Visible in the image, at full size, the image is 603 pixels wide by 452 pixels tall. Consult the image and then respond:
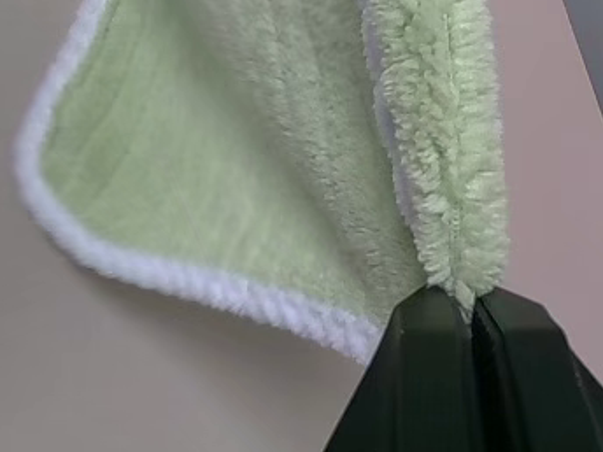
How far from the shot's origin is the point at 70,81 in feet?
0.644

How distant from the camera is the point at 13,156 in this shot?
0.189 metres

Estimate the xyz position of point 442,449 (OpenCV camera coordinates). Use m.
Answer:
(0.013, 0.020, 0.061)

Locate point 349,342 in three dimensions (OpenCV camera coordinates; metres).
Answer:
(0.008, 0.018, 0.105)

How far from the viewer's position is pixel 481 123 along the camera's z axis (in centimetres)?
8.3

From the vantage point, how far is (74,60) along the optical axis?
0.198 meters

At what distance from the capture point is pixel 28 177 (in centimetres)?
19.0

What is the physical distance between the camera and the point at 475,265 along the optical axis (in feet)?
0.268

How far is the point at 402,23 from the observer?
0.078 metres

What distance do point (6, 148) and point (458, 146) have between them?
0.143m

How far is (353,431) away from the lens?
0.217 ft

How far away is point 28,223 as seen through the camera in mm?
189

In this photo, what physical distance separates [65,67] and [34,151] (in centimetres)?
2.5

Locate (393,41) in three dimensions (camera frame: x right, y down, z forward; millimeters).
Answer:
(11, -21, 79)

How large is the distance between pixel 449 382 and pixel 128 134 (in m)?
0.148
